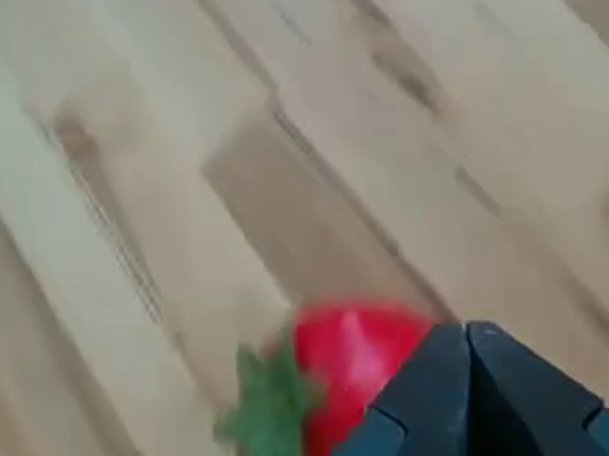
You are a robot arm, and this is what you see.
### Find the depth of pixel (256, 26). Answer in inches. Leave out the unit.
10.0

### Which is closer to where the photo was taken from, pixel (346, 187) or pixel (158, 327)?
pixel (346, 187)

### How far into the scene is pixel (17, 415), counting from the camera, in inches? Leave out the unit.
12.2

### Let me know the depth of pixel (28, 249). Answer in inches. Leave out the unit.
12.2

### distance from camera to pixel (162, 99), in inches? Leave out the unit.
10.8

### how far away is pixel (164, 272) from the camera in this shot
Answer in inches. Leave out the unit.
10.7

